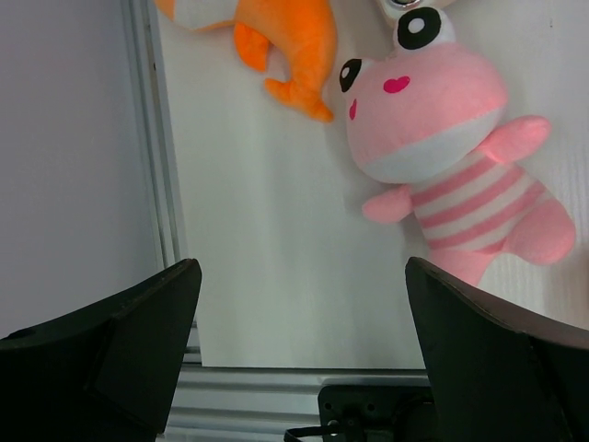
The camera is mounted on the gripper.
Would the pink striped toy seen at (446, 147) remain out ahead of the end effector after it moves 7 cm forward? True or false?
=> true
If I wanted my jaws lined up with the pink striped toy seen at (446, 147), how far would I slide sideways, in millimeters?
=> For the pink striped toy seen at (446, 147): 93 mm to the right.
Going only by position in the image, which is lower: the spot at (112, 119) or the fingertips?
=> The fingertips are lower in the image.
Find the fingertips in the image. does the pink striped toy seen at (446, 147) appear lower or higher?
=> The pink striped toy seen at (446, 147) is higher in the image.
